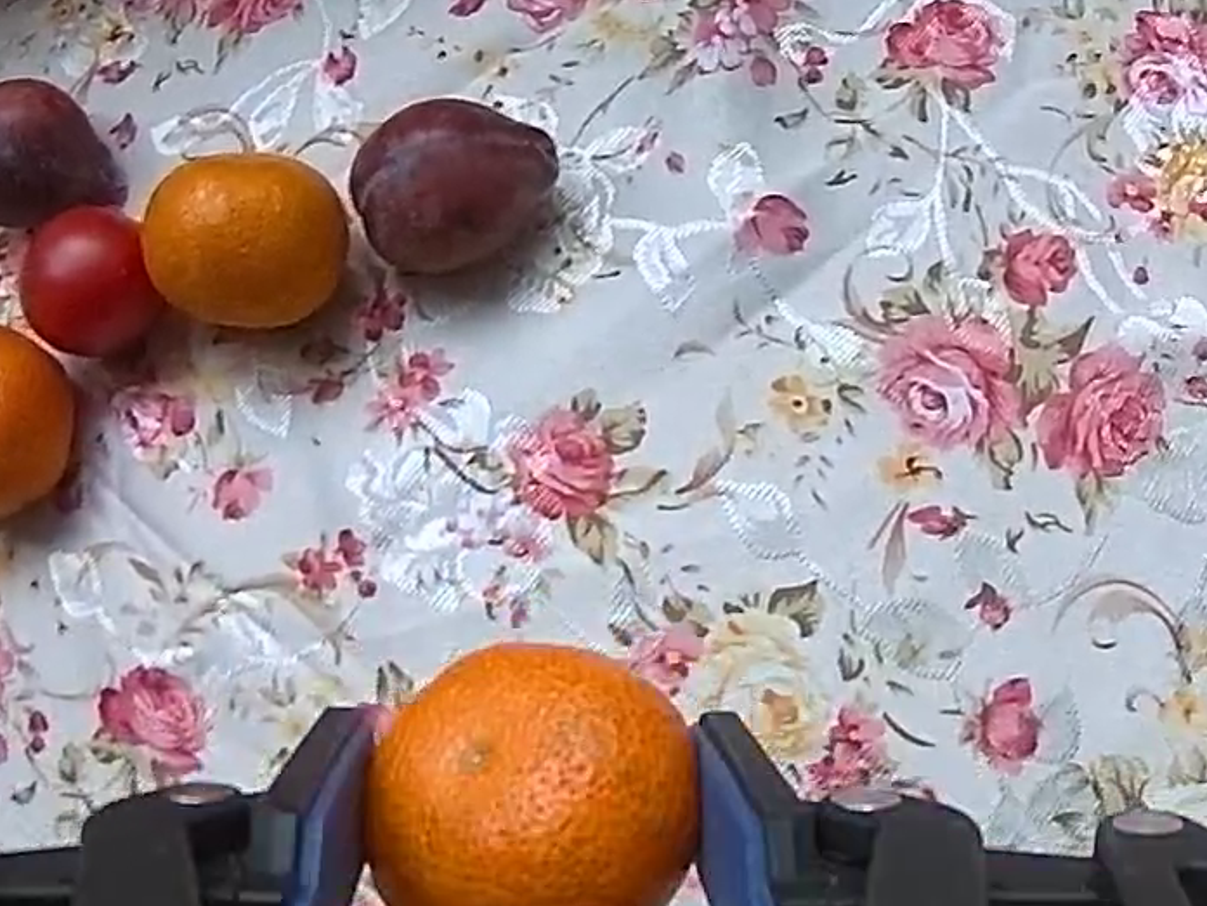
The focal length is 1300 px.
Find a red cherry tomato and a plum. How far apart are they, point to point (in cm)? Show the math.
Red cherry tomato: at (84, 271), depth ≈ 27.1 cm
Plum: at (450, 184), depth ≈ 25.7 cm
Gap in the image plane ≈ 8.3 cm
Depth gap = 27.1 − 25.7 = 1.4 cm
Distance = √(gap in the image plane² + depth gap²) = √(8.3² + 1.4²) = 8.4 cm
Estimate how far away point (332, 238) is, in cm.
26.5
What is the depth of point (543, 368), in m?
0.272
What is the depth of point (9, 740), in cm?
27.5
